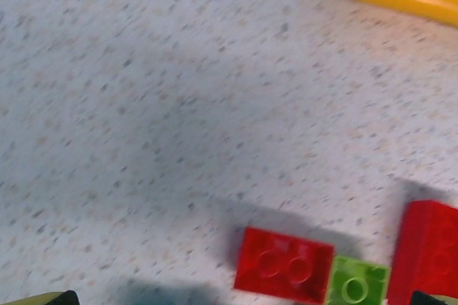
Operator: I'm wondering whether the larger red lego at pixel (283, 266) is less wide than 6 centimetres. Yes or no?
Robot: yes
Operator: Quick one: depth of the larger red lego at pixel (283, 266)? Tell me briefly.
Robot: 17.2 centimetres or so.
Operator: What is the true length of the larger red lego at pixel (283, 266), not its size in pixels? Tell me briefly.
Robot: close to 4.7 centimetres
